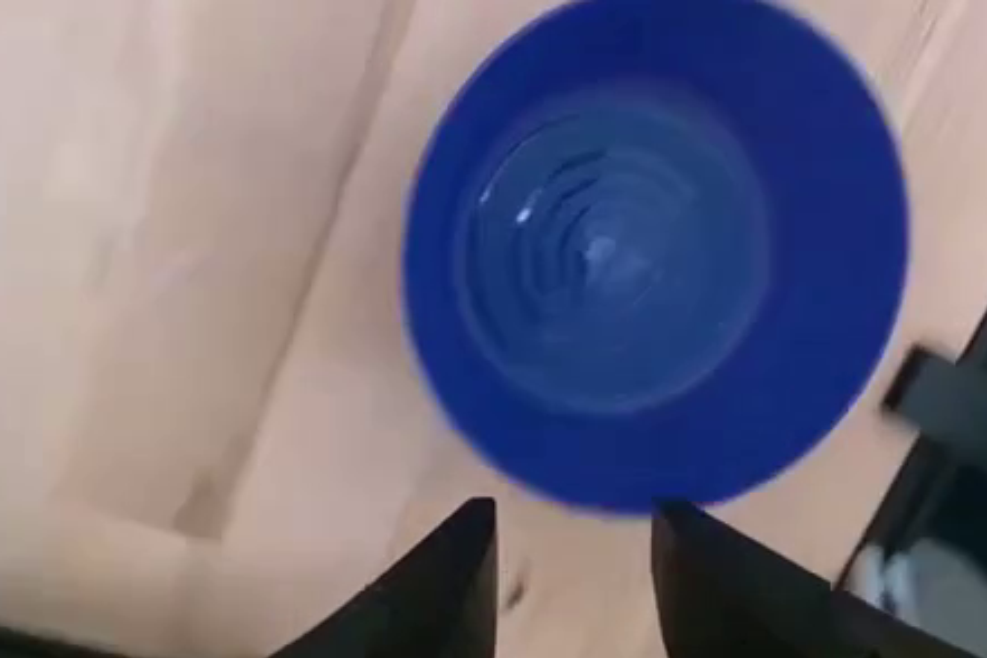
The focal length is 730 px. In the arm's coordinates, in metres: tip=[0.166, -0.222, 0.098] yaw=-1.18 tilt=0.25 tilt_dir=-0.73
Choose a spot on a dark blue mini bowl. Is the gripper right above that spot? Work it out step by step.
Dark blue mini bowl: pixel (656, 247)
Going straight down, the gripper lands at: (493, 421)
Error right in the picture: about 0.054 m
Error up in the picture: about 0.040 m
Picture right, in the arm's axes = (cos(yaw), sin(yaw)) = (cos(-1.18), sin(-1.18)) = (0.381, -0.925)
Picture up, in the arm's axes = (-sin(yaw), cos(yaw)) = (0.925, 0.381)
Move = error right * picture right + error up * picture up = 0.054 * (0.381, -0.925) + 0.040 * (0.925, 0.381) = (0.058, -0.035) m
Goal = tip + move = (0.166, -0.222) + (0.058, -0.035) = (0.224, -0.257) m
Distance to move = sqrt(0.058^2 + (-0.035)^2) = 0.068 m
Lined up (within 0.02 m)? 0.068 >= 0.02, so no
